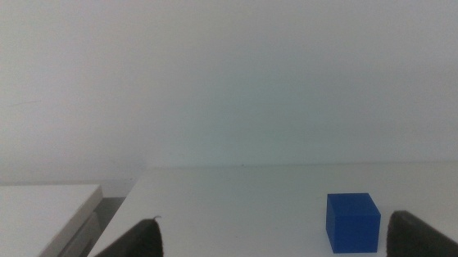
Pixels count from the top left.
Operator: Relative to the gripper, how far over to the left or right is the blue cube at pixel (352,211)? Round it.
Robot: Maybe 10 cm right.
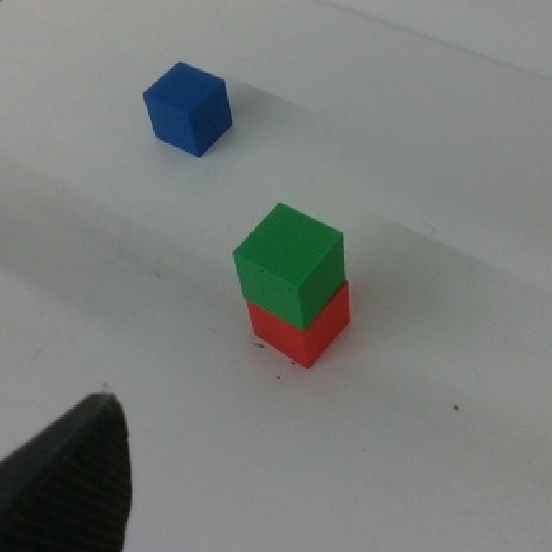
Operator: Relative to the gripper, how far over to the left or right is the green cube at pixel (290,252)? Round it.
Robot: Maybe 2 cm left.
